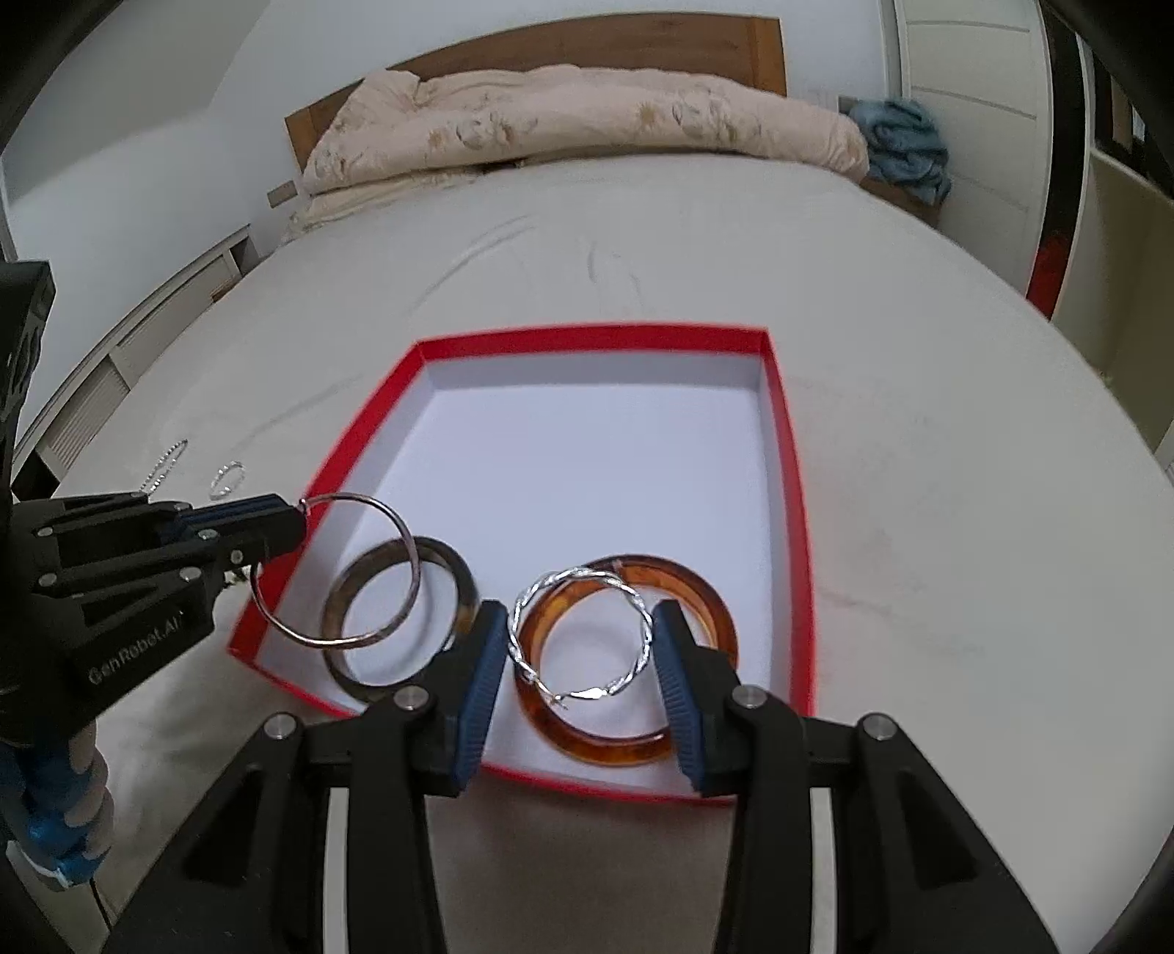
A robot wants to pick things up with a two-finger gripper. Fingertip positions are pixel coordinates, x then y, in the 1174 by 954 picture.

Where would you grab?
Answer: [[590, 830], [605, 755]]

